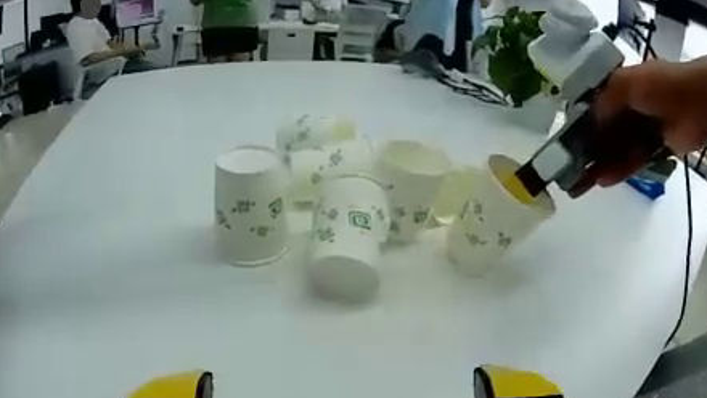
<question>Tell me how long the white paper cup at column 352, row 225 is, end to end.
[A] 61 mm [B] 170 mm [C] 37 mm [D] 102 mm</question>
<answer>D</answer>
